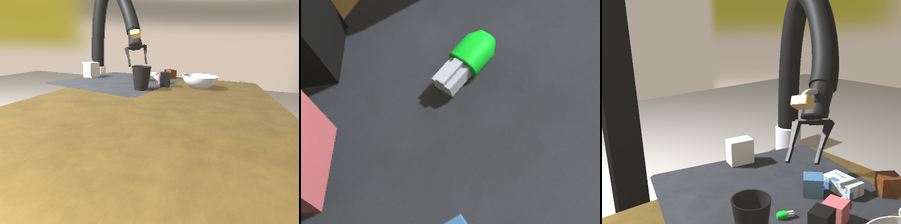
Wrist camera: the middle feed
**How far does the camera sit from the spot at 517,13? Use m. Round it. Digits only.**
0.25

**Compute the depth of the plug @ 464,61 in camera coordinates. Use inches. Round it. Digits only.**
9

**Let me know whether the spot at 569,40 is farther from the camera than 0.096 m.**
yes

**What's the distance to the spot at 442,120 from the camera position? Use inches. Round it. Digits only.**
9

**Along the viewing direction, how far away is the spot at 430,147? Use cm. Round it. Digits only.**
22

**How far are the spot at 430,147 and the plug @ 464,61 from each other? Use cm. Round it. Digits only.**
4

